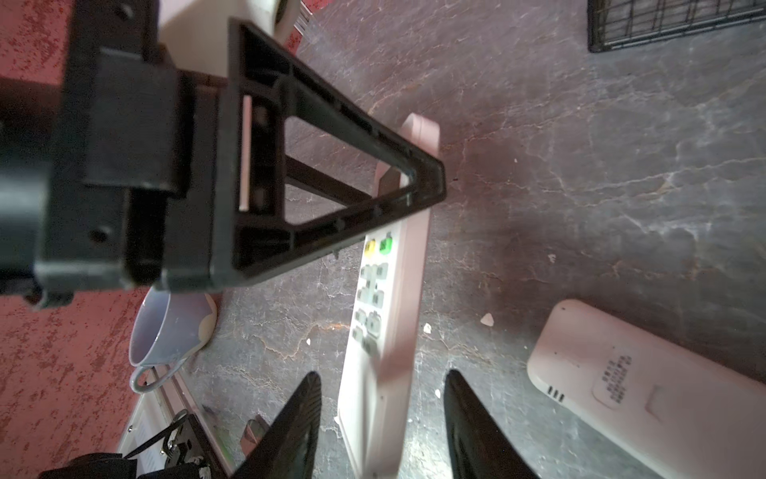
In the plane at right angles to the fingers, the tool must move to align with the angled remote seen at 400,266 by 0.9 centimetres to the right and 3.4 centimetres up.
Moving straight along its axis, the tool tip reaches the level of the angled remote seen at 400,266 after 2.0 centimetres.
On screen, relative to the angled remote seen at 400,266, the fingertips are lower.
